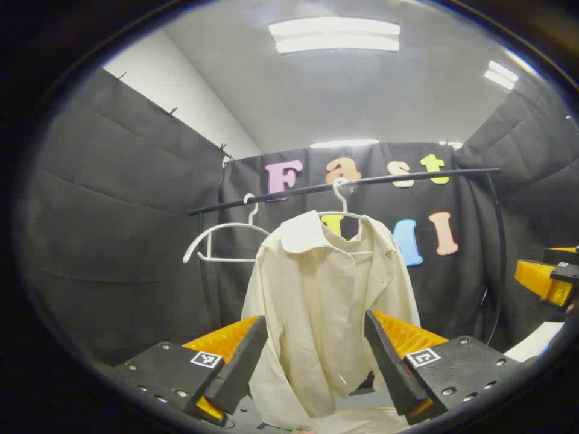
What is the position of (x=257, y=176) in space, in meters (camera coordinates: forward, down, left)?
(1.377, -0.332, 0.241)

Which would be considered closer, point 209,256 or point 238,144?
point 209,256

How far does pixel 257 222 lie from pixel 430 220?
1.075m

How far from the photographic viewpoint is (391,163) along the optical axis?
43.67 inches

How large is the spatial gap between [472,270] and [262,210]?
1.393m

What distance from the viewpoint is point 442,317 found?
2.157ft

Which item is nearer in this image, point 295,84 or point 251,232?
point 251,232

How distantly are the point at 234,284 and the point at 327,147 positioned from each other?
48.14 inches

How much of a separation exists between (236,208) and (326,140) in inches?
73.68

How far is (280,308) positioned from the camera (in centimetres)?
31.0

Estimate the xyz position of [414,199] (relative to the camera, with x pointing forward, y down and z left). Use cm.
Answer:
(96.7, -12.4, -73.3)

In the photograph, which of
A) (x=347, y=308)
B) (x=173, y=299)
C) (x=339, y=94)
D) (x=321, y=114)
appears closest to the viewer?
(x=347, y=308)

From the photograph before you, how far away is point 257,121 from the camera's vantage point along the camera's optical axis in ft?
7.077

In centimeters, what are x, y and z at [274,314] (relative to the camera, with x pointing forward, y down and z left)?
(29.8, 19.4, 3.1)

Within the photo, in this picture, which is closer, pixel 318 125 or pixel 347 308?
pixel 347 308

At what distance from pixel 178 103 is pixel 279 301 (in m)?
1.625

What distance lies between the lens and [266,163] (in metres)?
1.408

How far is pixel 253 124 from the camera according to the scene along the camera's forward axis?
220.5cm

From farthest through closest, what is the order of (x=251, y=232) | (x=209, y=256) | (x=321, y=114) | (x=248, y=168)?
(x=321, y=114) → (x=248, y=168) → (x=251, y=232) → (x=209, y=256)

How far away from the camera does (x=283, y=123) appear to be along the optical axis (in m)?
2.192

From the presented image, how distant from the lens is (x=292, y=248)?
12.65 inches

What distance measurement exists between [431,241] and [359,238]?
0.743 m

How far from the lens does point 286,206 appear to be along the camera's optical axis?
124.4cm
